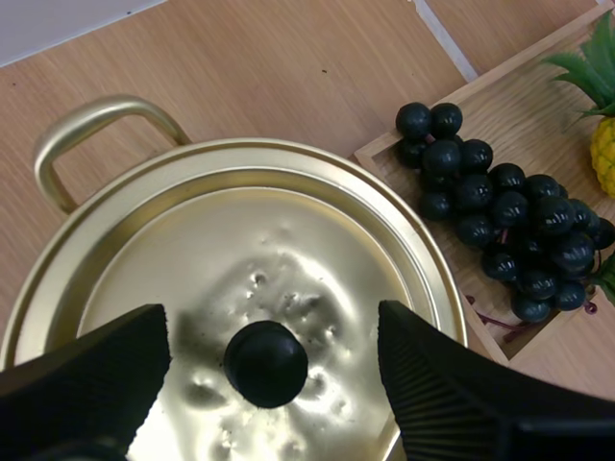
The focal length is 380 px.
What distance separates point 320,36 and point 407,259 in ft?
0.59

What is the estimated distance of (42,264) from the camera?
0.13 meters

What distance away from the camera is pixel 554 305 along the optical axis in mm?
223

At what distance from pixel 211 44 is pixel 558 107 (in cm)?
25.7

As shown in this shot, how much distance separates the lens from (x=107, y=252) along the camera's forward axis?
0.451 ft

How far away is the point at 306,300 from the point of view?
14.7cm

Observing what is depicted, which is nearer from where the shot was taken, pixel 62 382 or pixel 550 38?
pixel 62 382

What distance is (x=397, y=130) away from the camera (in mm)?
229

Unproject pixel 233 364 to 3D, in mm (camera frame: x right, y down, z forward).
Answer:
(-26, 43, 118)

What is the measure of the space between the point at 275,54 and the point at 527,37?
0.684ft

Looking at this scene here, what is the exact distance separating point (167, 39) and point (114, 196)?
14.4 cm

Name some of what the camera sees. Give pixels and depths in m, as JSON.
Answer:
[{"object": "black knob", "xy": [266, 363], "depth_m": 0.115}]

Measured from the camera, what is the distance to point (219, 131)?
230mm

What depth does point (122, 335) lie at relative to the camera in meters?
0.09

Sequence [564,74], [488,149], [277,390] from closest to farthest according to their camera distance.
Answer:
[277,390], [488,149], [564,74]

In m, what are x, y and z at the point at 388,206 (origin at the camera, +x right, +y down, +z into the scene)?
(0.032, -0.010, 0.162)

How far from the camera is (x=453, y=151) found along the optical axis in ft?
0.68

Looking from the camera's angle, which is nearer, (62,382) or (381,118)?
(62,382)
